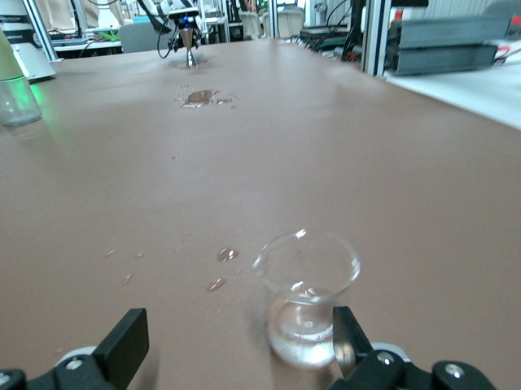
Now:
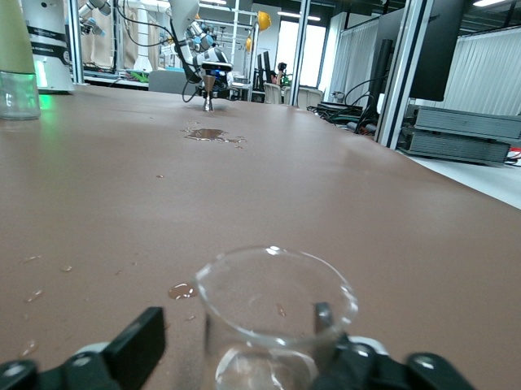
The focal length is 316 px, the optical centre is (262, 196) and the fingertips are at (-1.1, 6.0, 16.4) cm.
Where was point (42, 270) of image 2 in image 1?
[123, 260]
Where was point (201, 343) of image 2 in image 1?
[259, 294]
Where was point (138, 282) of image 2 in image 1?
[193, 254]
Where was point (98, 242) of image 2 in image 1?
[151, 229]
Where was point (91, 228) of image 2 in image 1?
[140, 219]
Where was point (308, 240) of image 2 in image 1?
[315, 193]
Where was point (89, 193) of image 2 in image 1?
[124, 187]
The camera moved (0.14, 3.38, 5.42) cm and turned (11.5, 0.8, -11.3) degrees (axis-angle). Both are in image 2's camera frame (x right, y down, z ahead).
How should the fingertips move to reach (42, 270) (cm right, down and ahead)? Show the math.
Match in image 1: (123, 260)
Lens distortion: small
Corrected for the turn = (123, 260) rotated by (-11.5, -0.8, 11.3) degrees = (93, 298)
Disparity in x = 93 - 42 = 51 px
Pixels from centre = 93 - 262 = -169 px
Depth = (focal length * move right - pixels from centre * move ahead) / disparity = (316 * 0.14 - (-169) * 5.42) / 51 = (44.24 - (-915.98)) / 51 = 960.22 / 51 = 18.8 cm
Right of the camera = (x - centre x) * depth / focal length = (42 - 262) * 18.8 / 316 = -13.1 cm
Down from the camera = (y - centre y) * depth / focal length = (270 - 196) * 18.8 / 316 = 4.4 cm
From the fingertips = (right, down, depth) - fingertips = (-13.1, 4.4, 18.8) - (-1.1, 6.0, 16.4) = (-12.0, -1.6, 2.4) cm
Between the fingers? no
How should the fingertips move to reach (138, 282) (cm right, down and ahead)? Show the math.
Match in image 1: (193, 254)
Lens distortion: small
Corrected for the turn = (193, 254) rotated by (-11.5, -0.8, 11.3) degrees = (167, 306)
Disparity in x = 167 - 138 = 29 px
Pixels from centre = 167 - 262 = -95 px
Depth = (focal length * move right - pixels from centre * move ahead) / disparity = (316 * 0.14 - (-95) * 5.42) / 29 = (44.24 - (-514.9)) / 29 = 559.14 / 29 = 19.3 cm
Right of the camera = (x - centre x) * depth / focal length = (138 - 262) * 19.3 / 316 = -7.6 cm
Down from the camera = (y - centre y) * depth / focal length = (282 - 196) * 19.3 / 316 = 5.3 cm
From the fingertips = (right, down, depth) - fingertips = (-7.6, 5.3, 19.3) - (-1.1, 6.0, 16.4) = (-6.5, -0.7, 2.9) cm
Between the fingers? no
